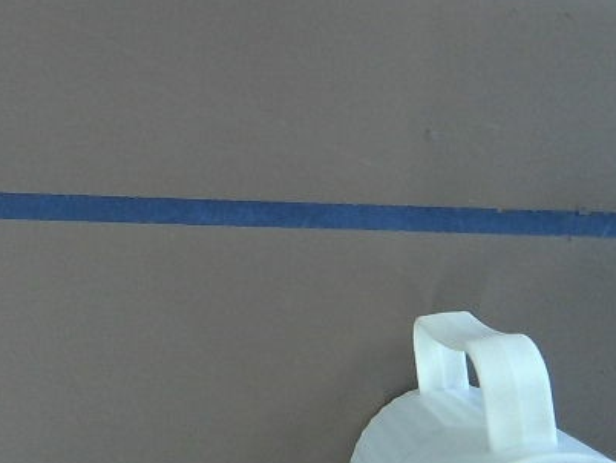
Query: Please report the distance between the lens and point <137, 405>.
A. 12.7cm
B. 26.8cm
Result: B. 26.8cm
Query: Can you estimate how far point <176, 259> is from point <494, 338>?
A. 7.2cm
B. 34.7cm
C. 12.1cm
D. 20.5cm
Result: C. 12.1cm
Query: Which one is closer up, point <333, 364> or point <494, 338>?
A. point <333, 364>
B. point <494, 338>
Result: B. point <494, 338>
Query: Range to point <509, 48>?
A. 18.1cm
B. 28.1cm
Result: B. 28.1cm
